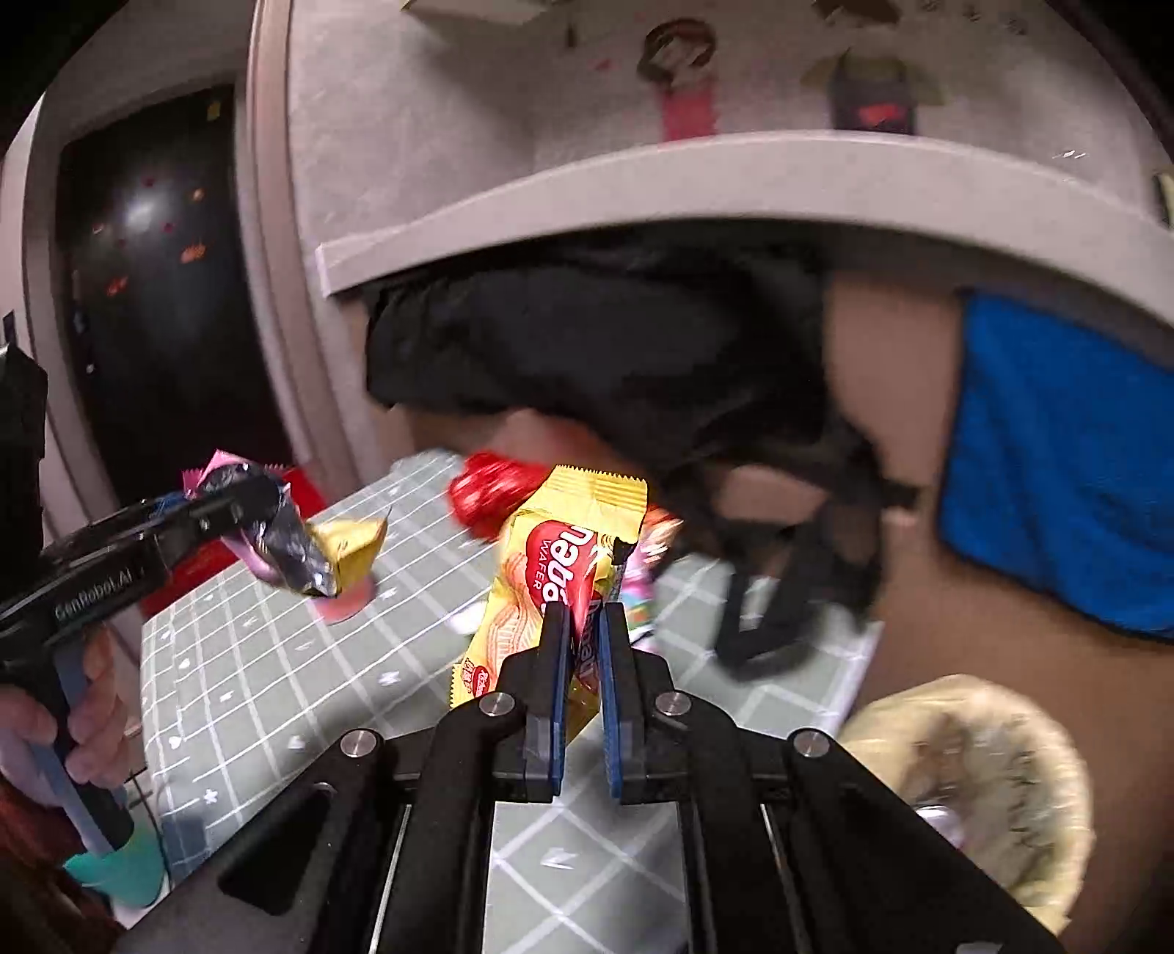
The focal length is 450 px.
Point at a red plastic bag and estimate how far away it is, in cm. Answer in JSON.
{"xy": [495, 485], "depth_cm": 43.8}
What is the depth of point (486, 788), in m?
0.062
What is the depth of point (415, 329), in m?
0.524
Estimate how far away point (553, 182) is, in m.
0.290
